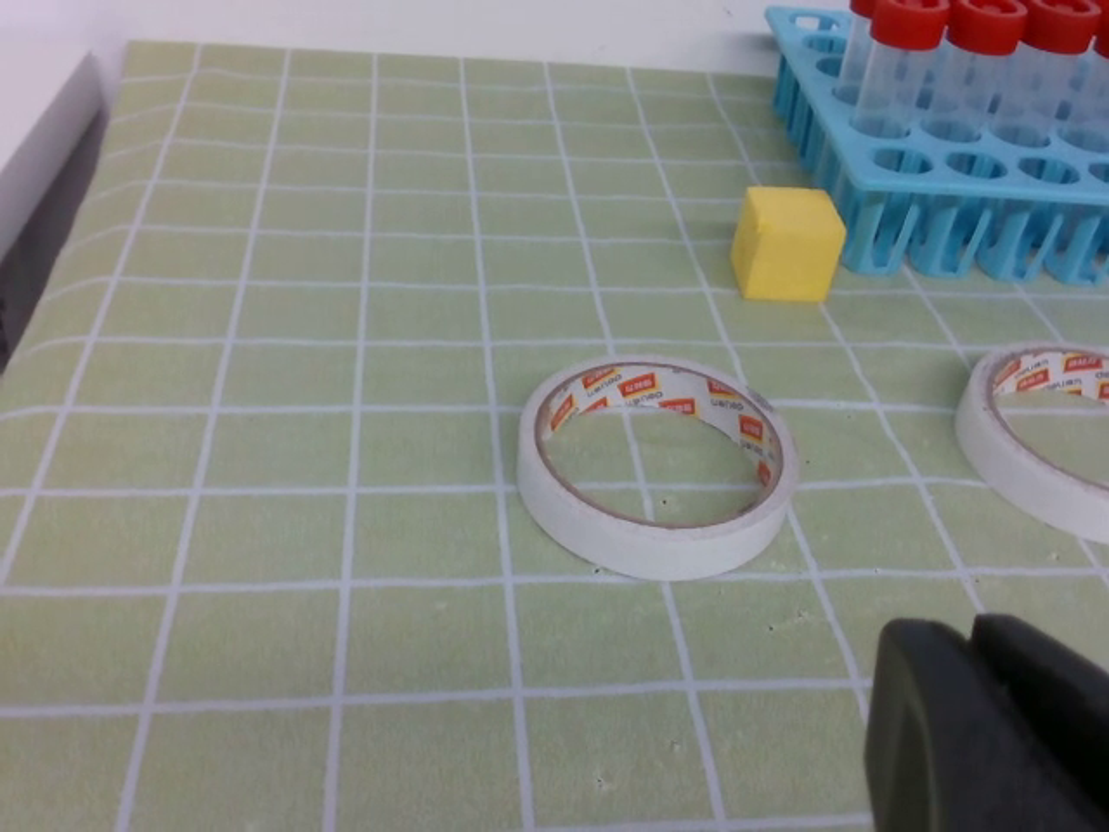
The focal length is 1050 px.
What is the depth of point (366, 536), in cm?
35.3
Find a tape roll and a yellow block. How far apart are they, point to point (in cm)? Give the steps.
Tape roll: pixel (626, 545), depth: about 34.5 cm
Yellow block: pixel (791, 234), depth: about 47.5 cm
Difference in the image plane: about 15.1 cm
Depth difference = 47.5 - 34.5 = 13.0 cm
Total distance = sqrt(difference in the image plane^2 + depth difference^2) = sqrt(15.1^2 + 13.0^2) = 19.9 cm
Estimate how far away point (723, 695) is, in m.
0.32
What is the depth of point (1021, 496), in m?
0.40
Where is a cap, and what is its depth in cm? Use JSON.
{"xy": [903, 26], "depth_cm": 47.0}
